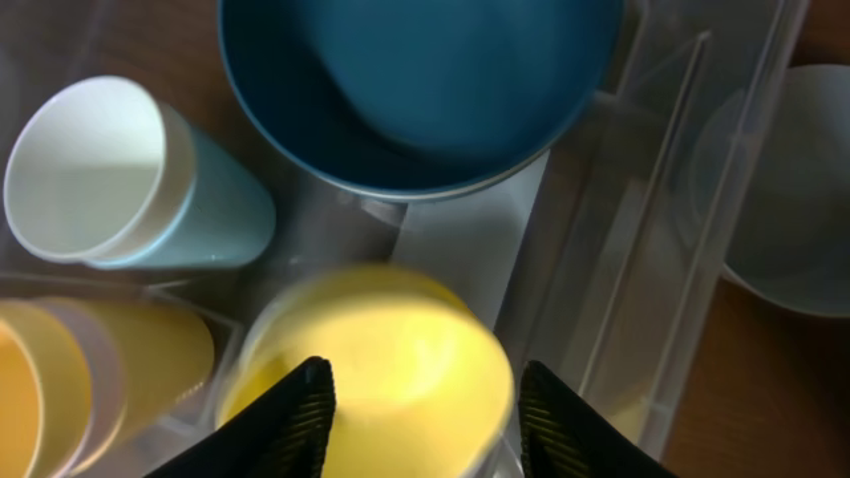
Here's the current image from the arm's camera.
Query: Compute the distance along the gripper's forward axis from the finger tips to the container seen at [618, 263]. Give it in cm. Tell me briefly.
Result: 15.4cm more.
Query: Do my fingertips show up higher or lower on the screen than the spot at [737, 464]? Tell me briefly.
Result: In the image, the fingertips appear higher than the spot at [737, 464].
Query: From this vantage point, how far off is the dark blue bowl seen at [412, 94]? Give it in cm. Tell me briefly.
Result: Roughly 24.5cm.
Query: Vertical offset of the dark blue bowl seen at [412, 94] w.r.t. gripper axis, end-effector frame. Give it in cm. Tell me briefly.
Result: Should be 4.3cm up.
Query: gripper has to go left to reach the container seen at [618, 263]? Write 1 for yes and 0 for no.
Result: 0
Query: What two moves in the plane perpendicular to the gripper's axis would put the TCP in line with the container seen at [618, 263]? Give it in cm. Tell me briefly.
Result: It's 11.6cm right and 4.9cm down in the gripper's frame.
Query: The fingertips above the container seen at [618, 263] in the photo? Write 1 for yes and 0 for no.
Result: 0.
